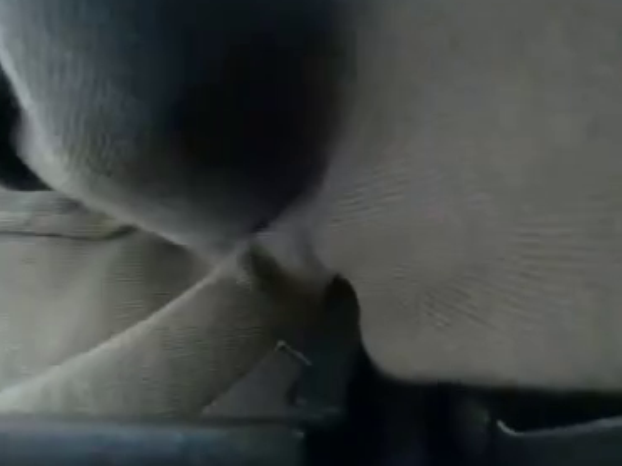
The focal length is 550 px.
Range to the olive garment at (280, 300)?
It's 4.2 inches away.
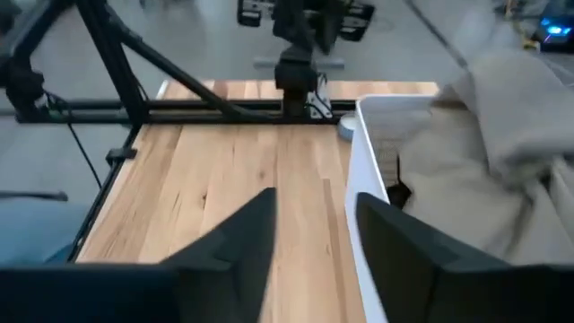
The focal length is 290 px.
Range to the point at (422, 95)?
It's 15.1 inches away.
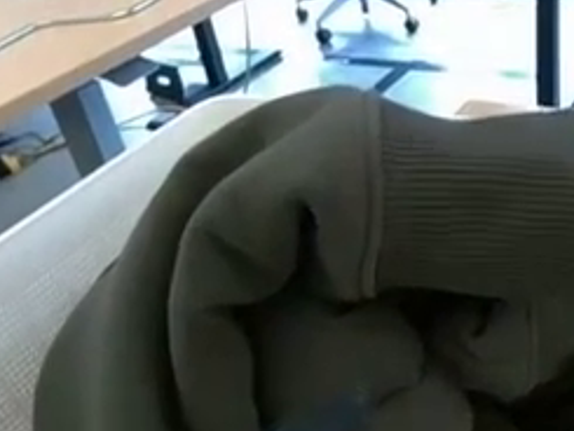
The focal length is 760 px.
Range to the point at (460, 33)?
It's 126.5 inches away.
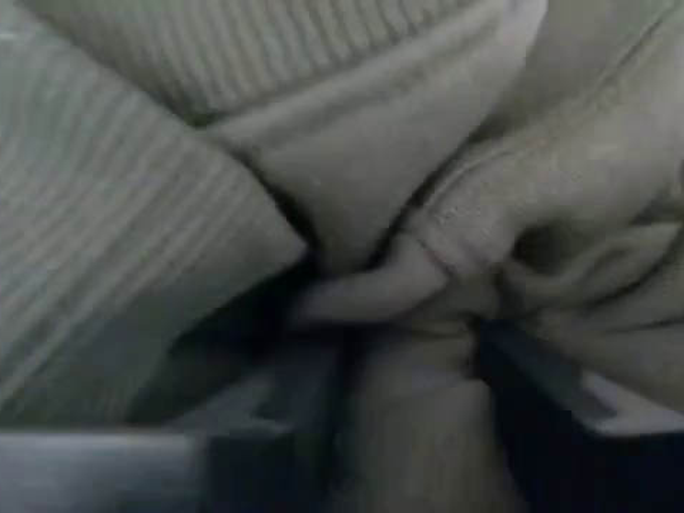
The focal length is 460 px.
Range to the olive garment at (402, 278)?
It's 3.1 inches away.
